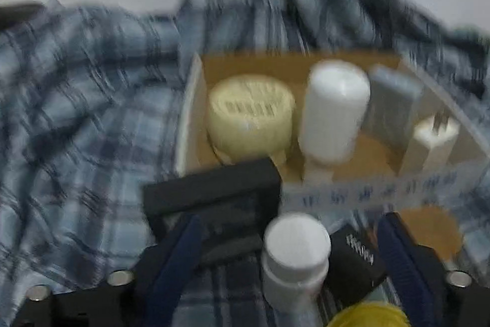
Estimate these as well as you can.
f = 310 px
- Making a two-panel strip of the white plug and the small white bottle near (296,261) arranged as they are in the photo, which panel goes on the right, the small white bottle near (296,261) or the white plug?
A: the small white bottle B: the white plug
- B
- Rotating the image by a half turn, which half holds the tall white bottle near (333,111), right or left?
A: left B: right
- A
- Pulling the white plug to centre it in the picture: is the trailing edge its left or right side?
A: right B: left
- A
